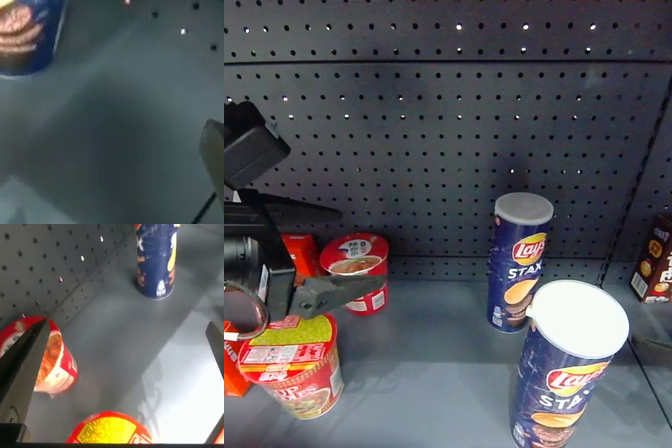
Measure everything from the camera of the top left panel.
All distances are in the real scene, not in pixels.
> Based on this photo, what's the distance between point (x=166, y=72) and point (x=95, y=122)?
Approximately 7.2 cm.
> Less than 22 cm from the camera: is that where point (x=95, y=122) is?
No.
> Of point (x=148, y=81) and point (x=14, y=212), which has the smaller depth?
Point (x=14, y=212).
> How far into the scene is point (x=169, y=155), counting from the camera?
Approximately 32.5 cm.
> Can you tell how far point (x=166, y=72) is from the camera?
Approximately 36.4 cm.
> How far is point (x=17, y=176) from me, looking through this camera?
Approximately 29.3 cm.
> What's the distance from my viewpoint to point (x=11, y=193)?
Approximately 28.6 cm.
